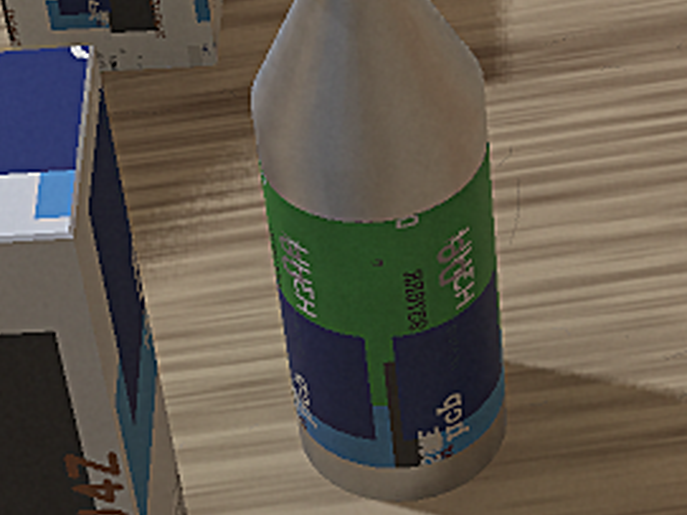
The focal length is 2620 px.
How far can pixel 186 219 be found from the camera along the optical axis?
2.849 feet

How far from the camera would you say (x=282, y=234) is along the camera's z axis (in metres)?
0.717

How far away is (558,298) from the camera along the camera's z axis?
2.717 ft

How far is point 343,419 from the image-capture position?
2.478 ft

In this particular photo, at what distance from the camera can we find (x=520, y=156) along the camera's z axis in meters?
0.876

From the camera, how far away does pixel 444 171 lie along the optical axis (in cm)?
69.1
